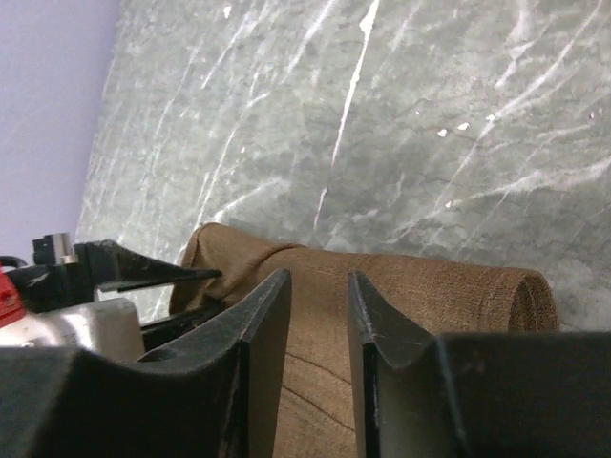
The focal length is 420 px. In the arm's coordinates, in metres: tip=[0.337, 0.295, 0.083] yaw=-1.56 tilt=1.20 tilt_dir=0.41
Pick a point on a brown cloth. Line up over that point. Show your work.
Brown cloth: at (457, 296)
Where the gripper would land: (402, 282)
Gap right in the image ~ 0.027 m
Gap up in the image ~ -0.006 m
Image right, in the arm's axes = (cos(yaw), sin(yaw)) = (cos(-1.56), sin(-1.56)) = (0.011, -1.000)
Image up, in the arm's axes = (-sin(yaw), cos(yaw)) = (1.000, 0.011)
Move = gap right * image right + gap up * image up = 0.027 * (0.011, -1.000) + (-0.006) * (1.000, 0.011) = (-0.006, -0.027) m
New position = tip + move = (0.337, 0.295) + (-0.006, -0.027) = (0.331, 0.268) m
Distance to move = sqrt((-0.006)**2 + (-0.027)**2) = 0.028 m
Lined up already (within 0.02 m)? 0.028 >= 0.02, so no
